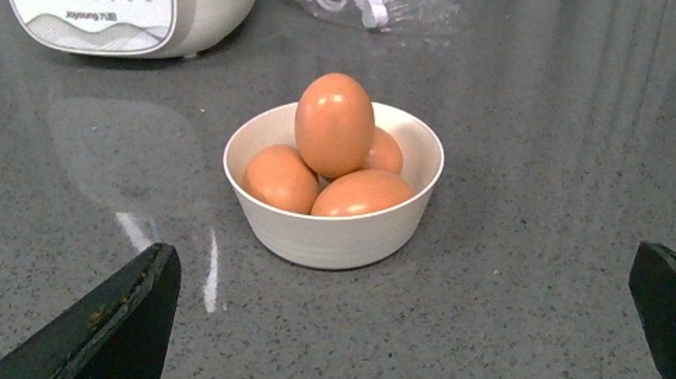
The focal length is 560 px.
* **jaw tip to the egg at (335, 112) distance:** 18.6 centimetres
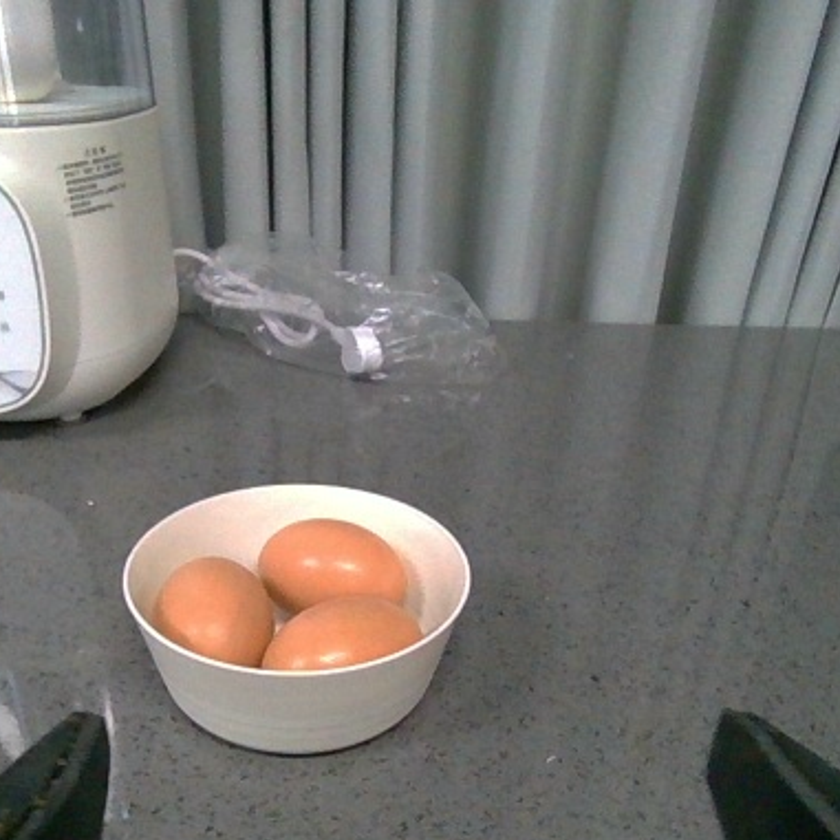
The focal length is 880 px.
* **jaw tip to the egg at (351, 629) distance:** 17.5 centimetres
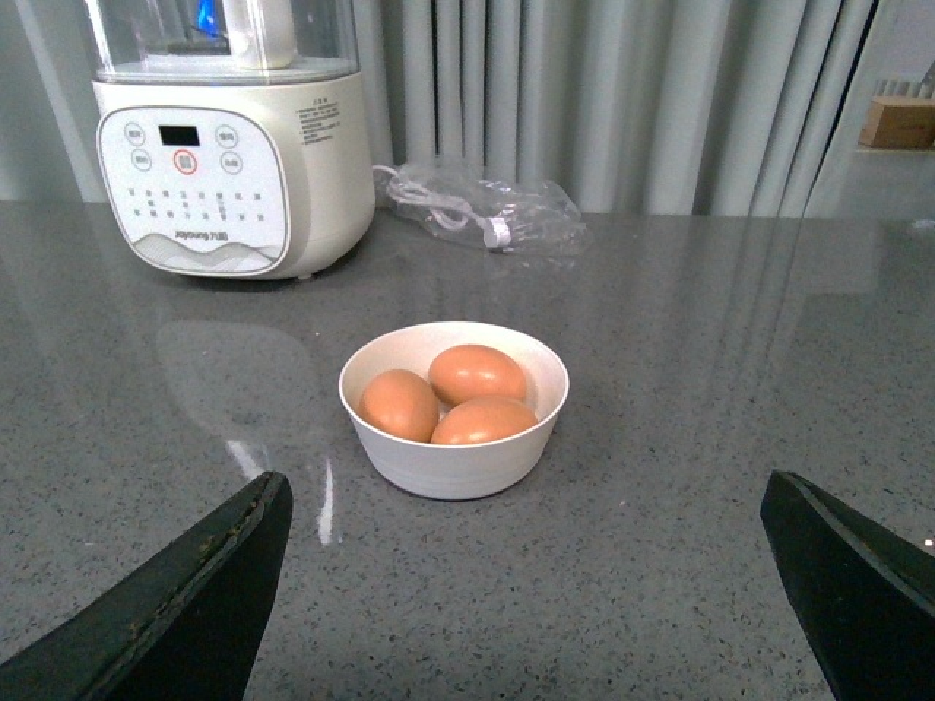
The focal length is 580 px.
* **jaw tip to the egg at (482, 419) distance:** 17.5 centimetres
